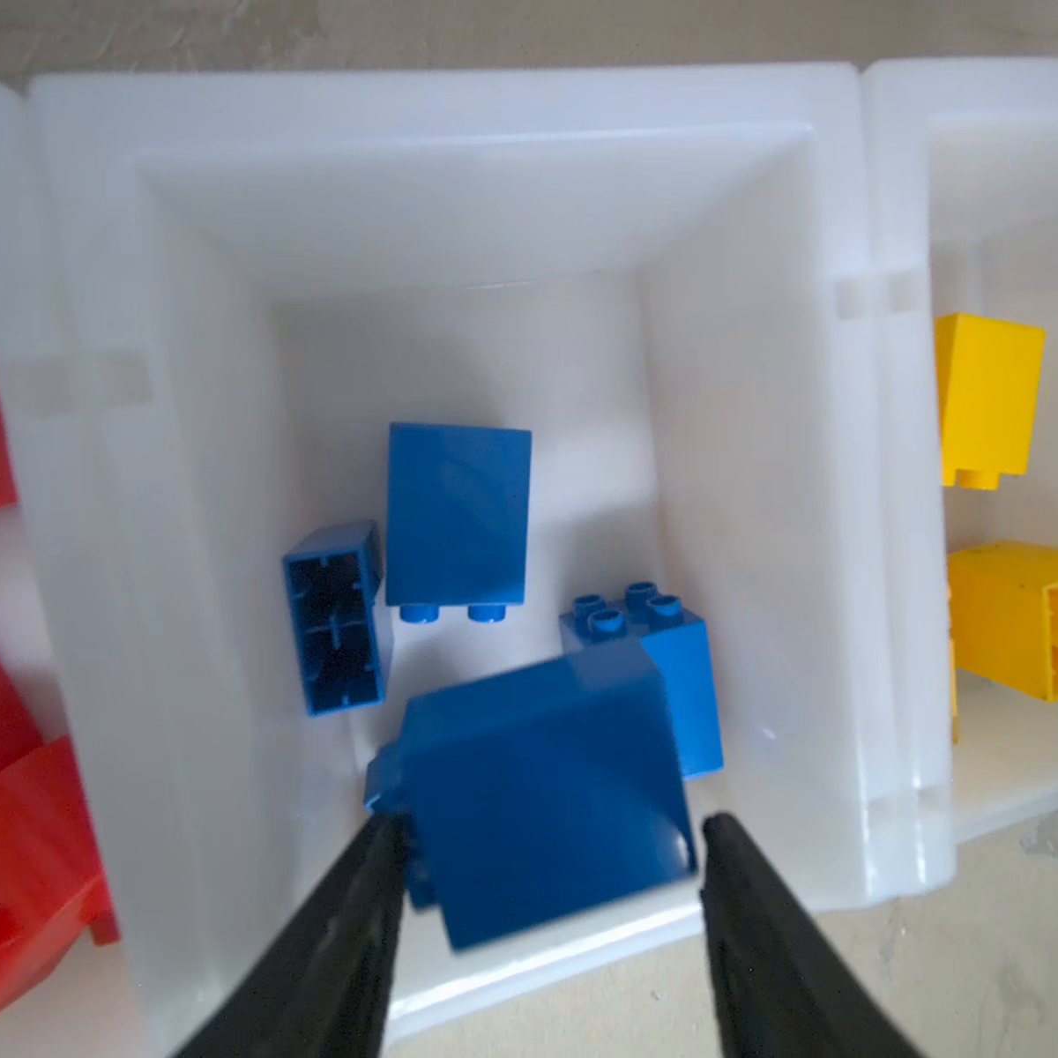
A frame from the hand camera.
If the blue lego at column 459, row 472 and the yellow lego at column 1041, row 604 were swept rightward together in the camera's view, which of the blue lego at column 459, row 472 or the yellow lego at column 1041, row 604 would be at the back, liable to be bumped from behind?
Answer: the blue lego
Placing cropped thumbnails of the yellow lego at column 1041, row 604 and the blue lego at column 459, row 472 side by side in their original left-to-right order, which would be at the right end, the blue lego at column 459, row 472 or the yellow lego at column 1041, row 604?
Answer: the yellow lego
